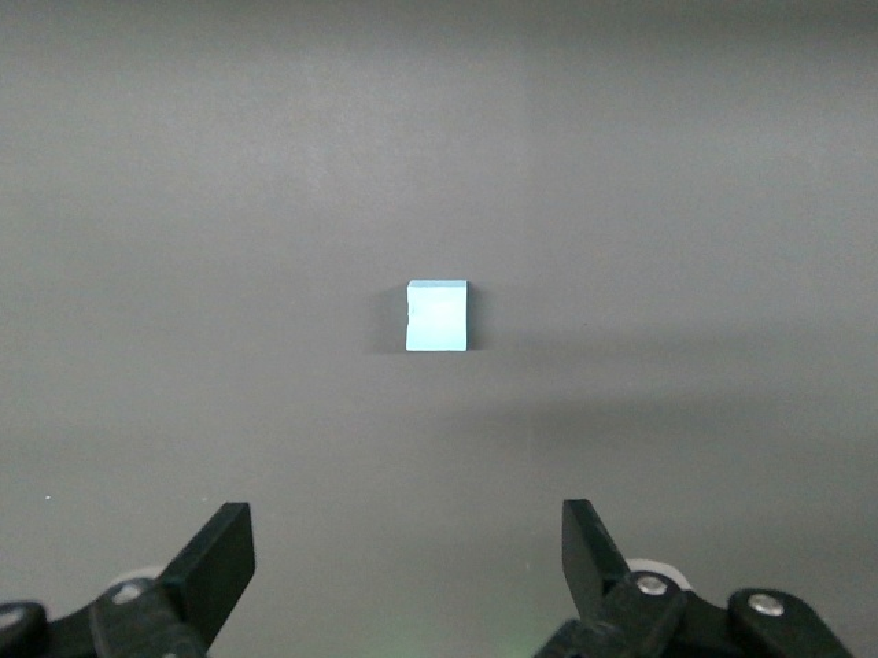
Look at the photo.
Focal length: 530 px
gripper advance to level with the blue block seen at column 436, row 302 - 342 millimeters
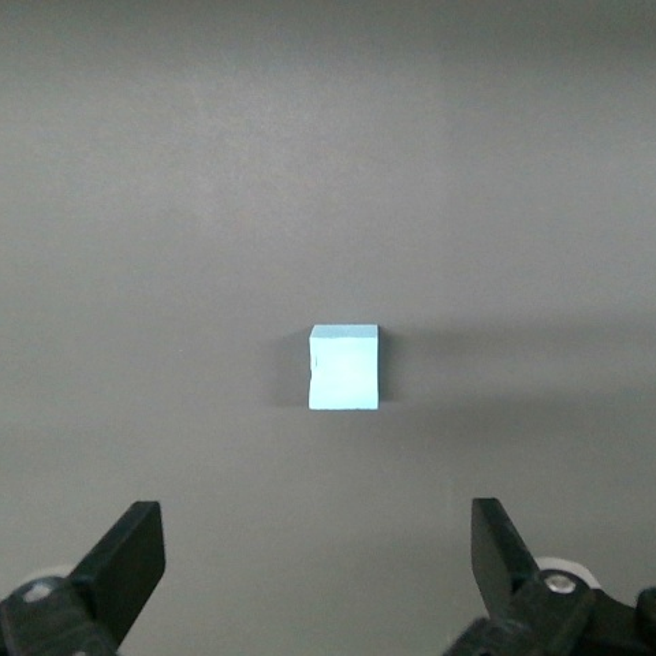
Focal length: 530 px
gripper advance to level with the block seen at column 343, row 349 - 270 millimeters
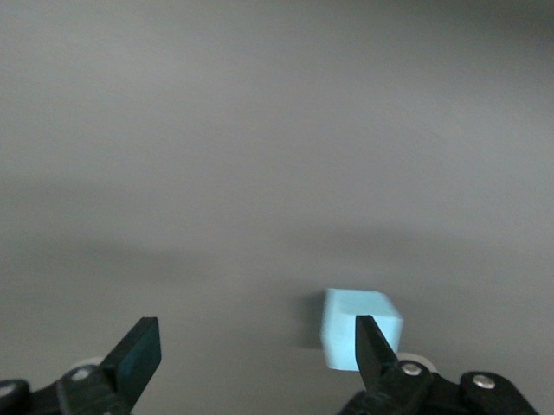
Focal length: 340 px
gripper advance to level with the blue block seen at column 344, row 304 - 173 millimeters
